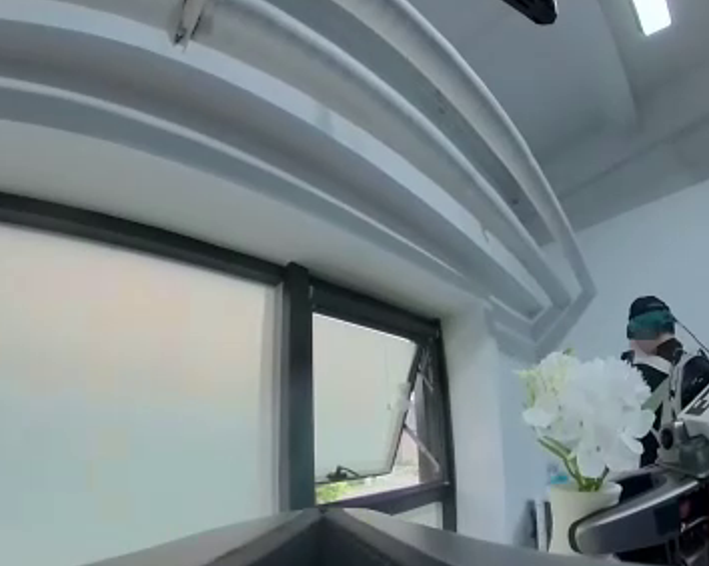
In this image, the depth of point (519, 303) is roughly 2042 mm.
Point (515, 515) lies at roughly 1105 mm from the camera.
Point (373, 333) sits 1471 mm from the camera.
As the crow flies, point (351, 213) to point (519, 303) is 1566 mm.
